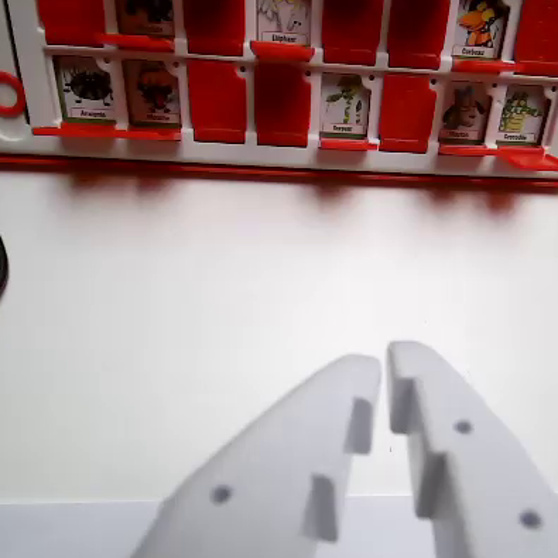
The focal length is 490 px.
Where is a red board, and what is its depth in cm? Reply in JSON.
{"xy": [216, 85], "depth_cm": 23.5}
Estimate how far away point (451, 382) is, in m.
0.087
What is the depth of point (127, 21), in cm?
22.6
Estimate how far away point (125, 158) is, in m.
0.251
